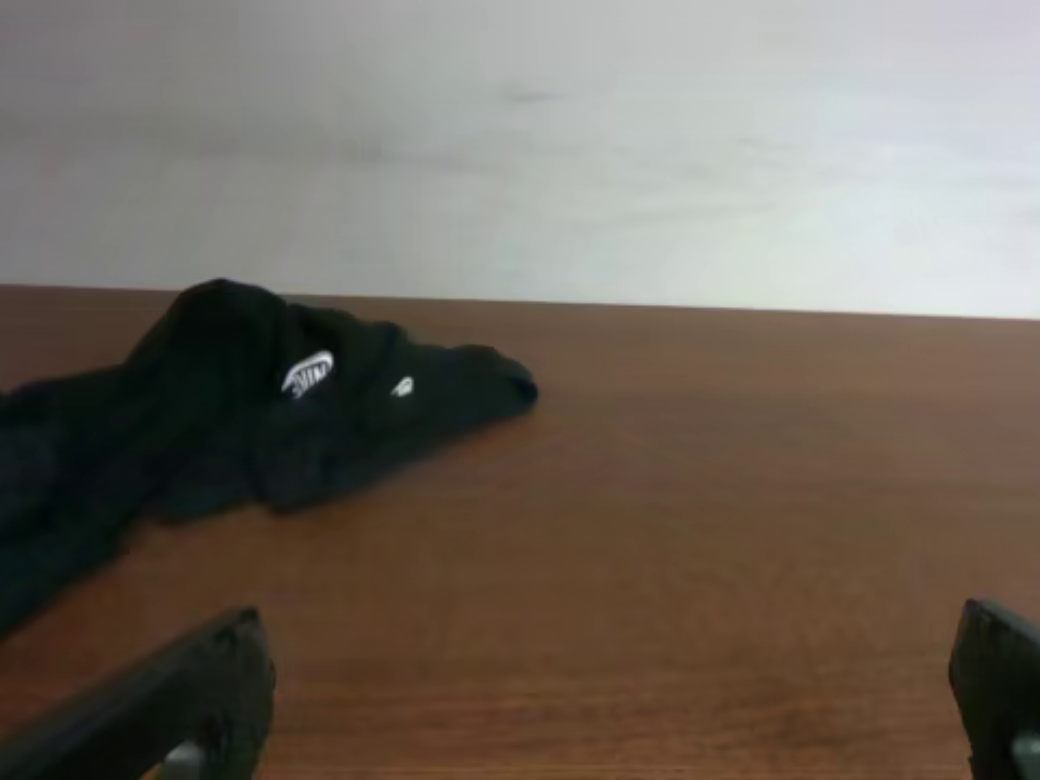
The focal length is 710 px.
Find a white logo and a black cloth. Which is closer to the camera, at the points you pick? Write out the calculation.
White logo: at (308, 371), depth ≈ 42.6 cm
Black cloth: at (178, 434), depth ≈ 37.6 cm
Depths: 37.6 < 42.6
Answer: black cloth
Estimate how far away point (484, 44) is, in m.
0.517
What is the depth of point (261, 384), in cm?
41.7
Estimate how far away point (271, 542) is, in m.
0.340
